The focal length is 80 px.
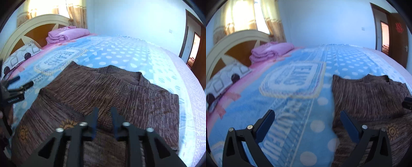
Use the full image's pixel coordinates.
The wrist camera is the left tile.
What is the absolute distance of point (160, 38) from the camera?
1.279 m

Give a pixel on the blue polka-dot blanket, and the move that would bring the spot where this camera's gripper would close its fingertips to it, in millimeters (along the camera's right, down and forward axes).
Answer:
(122, 54), offset (105, -233, 286)

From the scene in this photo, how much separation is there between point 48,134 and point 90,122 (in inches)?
5.16

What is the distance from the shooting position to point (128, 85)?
0.708 feet

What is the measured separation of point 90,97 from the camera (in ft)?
0.640

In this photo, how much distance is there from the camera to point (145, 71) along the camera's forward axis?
0.281 metres

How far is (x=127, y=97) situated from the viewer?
0.187m

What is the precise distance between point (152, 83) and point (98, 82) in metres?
0.171

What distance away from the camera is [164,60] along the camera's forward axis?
417mm

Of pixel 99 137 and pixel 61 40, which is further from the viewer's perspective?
pixel 61 40

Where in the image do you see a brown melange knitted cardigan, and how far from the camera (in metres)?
(105, 90), 0.208 metres

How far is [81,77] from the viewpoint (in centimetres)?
25.3

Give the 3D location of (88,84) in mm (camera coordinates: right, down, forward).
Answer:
(-45, -12, 230)

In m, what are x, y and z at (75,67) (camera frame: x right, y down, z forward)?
(-0.112, -0.083, 0.287)

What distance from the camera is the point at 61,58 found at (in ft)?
1.234

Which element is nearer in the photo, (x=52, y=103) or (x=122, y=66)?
(x=52, y=103)

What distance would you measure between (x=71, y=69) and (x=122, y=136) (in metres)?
0.279

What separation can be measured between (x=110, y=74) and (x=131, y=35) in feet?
6.483

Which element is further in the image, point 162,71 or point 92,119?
point 162,71
